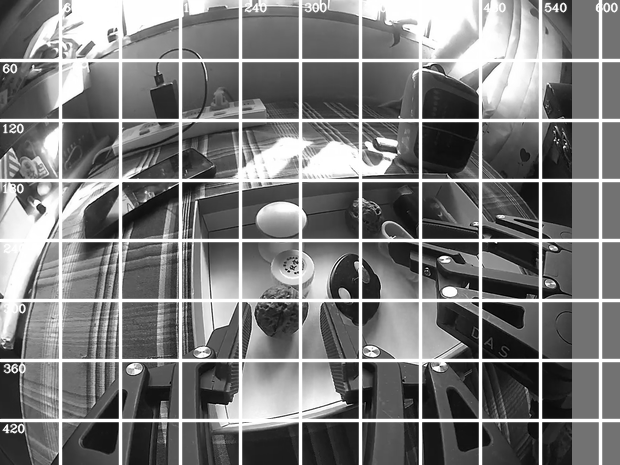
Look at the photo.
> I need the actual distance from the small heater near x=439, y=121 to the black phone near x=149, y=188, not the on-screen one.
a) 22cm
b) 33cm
b
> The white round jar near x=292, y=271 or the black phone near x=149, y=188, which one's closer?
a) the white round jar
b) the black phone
a
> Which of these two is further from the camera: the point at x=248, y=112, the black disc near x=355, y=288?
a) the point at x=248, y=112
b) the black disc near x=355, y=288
a
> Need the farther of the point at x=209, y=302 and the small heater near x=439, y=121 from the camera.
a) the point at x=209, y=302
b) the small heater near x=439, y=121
b
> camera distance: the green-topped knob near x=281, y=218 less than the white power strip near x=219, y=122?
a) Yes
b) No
a
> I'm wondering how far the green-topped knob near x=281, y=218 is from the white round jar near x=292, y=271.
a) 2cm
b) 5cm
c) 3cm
c
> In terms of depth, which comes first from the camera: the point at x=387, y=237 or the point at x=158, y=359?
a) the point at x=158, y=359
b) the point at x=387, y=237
a
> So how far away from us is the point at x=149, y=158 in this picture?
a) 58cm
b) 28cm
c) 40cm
b
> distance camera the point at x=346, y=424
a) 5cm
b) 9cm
b
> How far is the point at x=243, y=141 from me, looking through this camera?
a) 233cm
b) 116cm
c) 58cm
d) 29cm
d
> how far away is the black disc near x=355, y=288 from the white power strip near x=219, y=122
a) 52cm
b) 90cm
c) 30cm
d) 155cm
c
